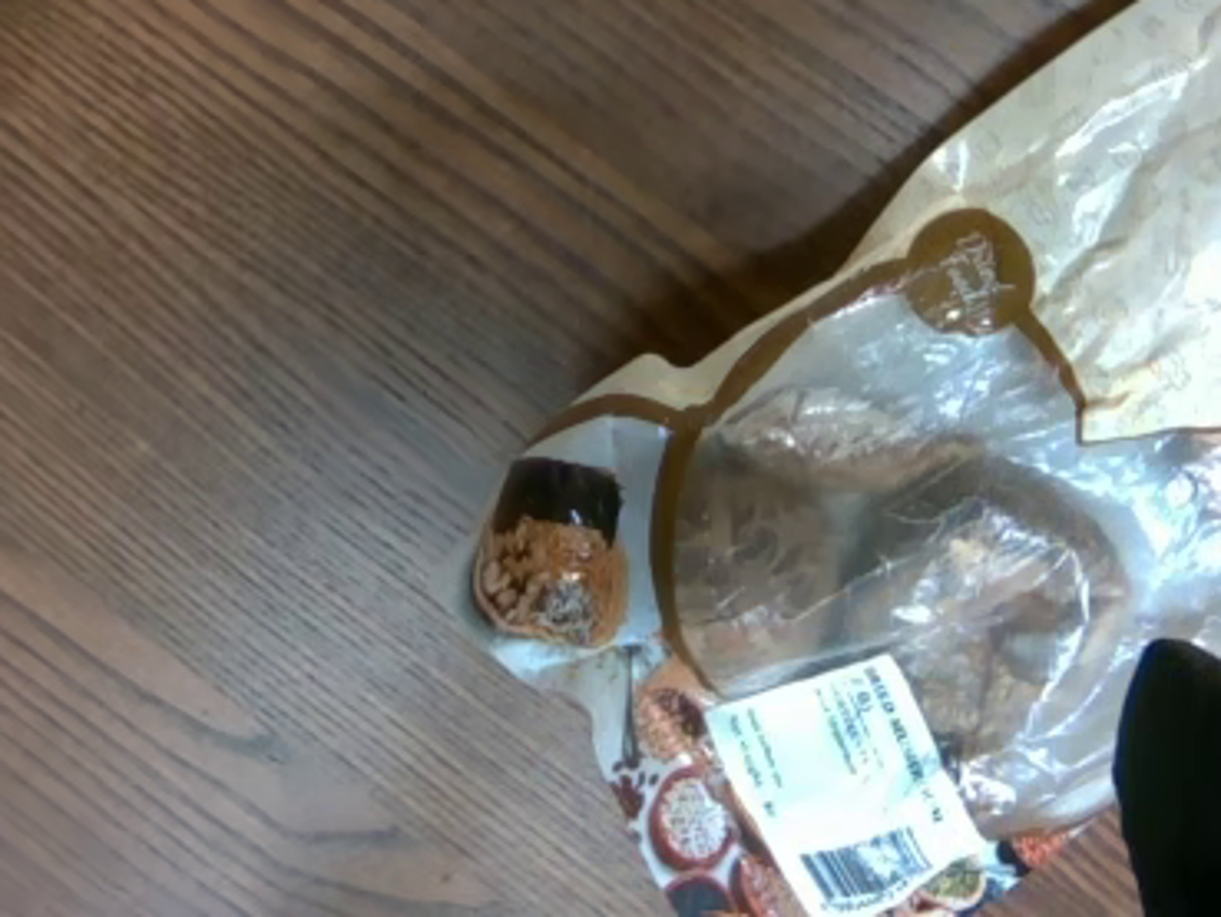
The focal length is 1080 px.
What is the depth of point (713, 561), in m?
0.203
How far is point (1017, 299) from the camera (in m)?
0.191
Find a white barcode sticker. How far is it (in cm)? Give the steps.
Location: (845, 789)
Opposite edges: (760, 827), (932, 743)
Apparent size = sqrt((932 - 760)**2 + (827 - 743)**2) = 191 px
Real size ~ 3.8 cm
Depth = focal length * real size / apparent size = 1080 * 3.8 / 191 = 21.5 cm
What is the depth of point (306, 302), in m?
0.241
